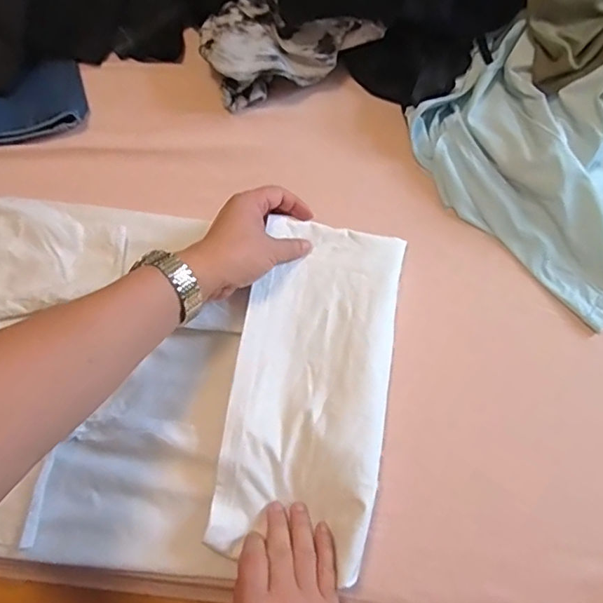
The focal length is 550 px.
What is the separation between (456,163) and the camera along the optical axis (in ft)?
1.91

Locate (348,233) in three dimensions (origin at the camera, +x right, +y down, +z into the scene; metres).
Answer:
(0.050, -0.071, 0.573)

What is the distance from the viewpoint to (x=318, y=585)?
1.481 ft

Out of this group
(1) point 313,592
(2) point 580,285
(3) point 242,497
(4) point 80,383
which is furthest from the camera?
(2) point 580,285

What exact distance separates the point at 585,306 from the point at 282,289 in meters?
0.30

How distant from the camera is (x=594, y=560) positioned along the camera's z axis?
482 mm

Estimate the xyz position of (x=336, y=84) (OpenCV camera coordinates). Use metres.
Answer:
(0.042, -0.251, 0.636)

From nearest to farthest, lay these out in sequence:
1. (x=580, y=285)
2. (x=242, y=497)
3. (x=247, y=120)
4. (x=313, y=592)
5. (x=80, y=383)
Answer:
(x=80, y=383)
(x=313, y=592)
(x=242, y=497)
(x=580, y=285)
(x=247, y=120)

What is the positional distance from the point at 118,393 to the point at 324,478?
21.4 cm

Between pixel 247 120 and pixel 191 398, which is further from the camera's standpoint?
pixel 247 120

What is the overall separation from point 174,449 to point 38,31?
1.598 ft

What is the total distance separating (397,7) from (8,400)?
488mm

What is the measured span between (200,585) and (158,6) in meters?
0.61

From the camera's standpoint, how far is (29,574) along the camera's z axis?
508mm

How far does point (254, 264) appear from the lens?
511 mm

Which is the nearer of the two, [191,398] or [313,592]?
[313,592]

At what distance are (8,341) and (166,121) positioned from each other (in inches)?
13.94

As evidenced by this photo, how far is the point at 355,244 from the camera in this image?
0.57 metres

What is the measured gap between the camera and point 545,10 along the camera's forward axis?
0.54 metres

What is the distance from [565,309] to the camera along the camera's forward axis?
21.70 inches

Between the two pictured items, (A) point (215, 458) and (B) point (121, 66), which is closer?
(A) point (215, 458)

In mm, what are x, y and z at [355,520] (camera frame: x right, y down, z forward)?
(47, 190, 472)

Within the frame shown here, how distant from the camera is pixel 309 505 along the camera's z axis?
1.624ft
